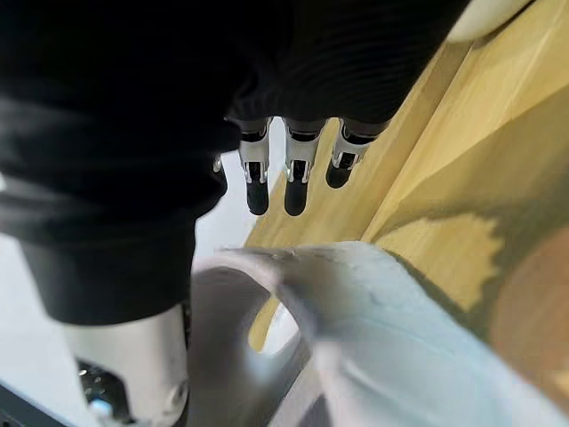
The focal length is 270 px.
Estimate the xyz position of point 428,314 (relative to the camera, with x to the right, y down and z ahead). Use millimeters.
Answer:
(38, 22, 67)

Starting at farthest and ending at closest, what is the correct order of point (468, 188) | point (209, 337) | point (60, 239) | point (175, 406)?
point (209, 337), point (468, 188), point (175, 406), point (60, 239)

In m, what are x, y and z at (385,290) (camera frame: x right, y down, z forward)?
(0.031, 0.019, 0.077)

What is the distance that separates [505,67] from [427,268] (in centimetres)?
8.2

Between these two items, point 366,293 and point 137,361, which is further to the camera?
point 366,293

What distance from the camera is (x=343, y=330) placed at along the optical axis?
6.5cm

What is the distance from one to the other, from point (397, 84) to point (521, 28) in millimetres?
80

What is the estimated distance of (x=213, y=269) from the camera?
98 millimetres

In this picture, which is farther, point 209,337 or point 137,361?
point 209,337

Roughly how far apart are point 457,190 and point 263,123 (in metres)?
0.075

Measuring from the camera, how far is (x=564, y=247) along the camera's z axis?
1.84 inches

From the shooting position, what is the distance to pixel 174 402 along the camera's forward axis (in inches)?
2.52

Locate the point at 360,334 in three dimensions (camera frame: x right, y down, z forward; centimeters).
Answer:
(1.9, 2.6, 6.3)

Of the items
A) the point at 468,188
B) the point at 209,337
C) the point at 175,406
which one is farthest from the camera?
the point at 209,337

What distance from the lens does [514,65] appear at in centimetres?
9.2

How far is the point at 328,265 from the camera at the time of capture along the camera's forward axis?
0.093 metres

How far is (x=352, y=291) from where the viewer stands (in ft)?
0.256

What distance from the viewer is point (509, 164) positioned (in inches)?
2.82

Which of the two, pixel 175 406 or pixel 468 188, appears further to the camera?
pixel 468 188

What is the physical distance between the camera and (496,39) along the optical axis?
4.55 inches

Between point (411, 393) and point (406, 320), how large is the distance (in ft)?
0.060

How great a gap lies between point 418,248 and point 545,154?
0.156ft
